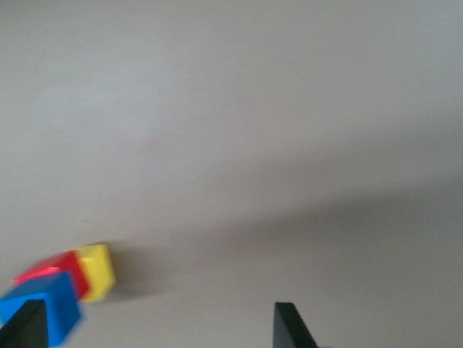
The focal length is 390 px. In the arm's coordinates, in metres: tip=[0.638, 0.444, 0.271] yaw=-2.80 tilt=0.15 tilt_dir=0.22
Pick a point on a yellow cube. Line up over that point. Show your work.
Yellow cube: pixel (93, 257)
Where the gripper would land: (213, 200)
Offset right in the picture ≈ -0.129 m
Offset up in the picture ≈ -0.057 m
Picture right, in the arm's axes = (cos(yaw), sin(yaw)) = (cos(-2.80), sin(-2.80)) = (-0.942, -0.335)
Picture up, in the arm's axes = (-sin(yaw), cos(yaw)) = (0.335, -0.942)
Move = offset right × picture right + offset up × picture up = -0.129 × (-0.942, -0.335) + (-0.057) × (0.335, -0.942) = (0.102, 0.097) m
Target = tip + move = (0.638, 0.444) + (0.102, 0.097) = (0.740, 0.541) m
Distance to move = √(0.102² + 0.097²) = 0.141 m
Lined up already (within 0.02 m)? 0.141 ≥ 0.02, so no
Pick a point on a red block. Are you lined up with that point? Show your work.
Red block: pixel (64, 262)
Where the gripper would land: (213, 200)
Offset right in the picture ≈ -0.148 m
Offset up in the picture ≈ -0.053 m
Picture right, in the arm's axes = (cos(yaw), sin(yaw)) = (cos(-2.80), sin(-2.80)) = (-0.942, -0.335)
Picture up, in the arm's axes = (-sin(yaw), cos(yaw)) = (0.335, -0.942)
Move = offset right × picture right + offset up × picture up = -0.148 × (-0.942, -0.335) + (-0.053) × (0.335, -0.942) = (0.122, 0.100) m
Target = tip + move = (0.638, 0.444) + (0.122, 0.100) = (0.760, 0.544) m
Distance to move = √(0.122² + 0.100²) = 0.158 m
Lined up (within 0.02 m)? 0.158 ≥ 0.02, so no
